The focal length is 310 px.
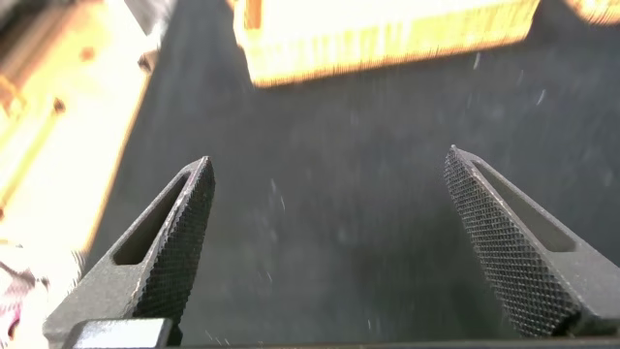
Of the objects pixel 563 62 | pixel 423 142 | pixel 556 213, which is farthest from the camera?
pixel 563 62

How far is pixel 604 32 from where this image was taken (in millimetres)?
401

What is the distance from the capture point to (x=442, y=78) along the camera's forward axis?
1.323ft

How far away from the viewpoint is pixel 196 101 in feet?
1.499

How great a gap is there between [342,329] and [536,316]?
7.88 inches

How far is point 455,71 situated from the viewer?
1.334 feet

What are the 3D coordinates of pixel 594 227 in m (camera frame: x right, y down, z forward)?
(0.249, 0.046, 0.265)

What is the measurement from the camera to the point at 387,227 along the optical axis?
0.969 feet

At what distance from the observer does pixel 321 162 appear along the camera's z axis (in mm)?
354

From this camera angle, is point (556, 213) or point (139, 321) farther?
point (556, 213)

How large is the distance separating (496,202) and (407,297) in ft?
0.639

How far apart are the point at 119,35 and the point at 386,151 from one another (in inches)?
97.71

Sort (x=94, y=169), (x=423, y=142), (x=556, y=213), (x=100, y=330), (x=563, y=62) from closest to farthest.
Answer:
(x=100, y=330), (x=556, y=213), (x=423, y=142), (x=563, y=62), (x=94, y=169)

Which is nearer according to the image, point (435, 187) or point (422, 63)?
point (435, 187)

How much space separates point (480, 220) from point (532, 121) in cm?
31.8

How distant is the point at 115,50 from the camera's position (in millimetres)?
2130

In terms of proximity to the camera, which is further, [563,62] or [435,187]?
[563,62]

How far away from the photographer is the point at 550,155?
312 millimetres

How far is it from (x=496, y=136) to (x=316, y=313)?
264 millimetres

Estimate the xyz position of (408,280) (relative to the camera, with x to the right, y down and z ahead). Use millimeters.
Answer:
(89, 91, 265)

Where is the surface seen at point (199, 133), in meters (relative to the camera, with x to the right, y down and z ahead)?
(-0.139, -0.053, 0.416)

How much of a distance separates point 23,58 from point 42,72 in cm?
18.0

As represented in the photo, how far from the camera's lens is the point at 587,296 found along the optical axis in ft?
0.211
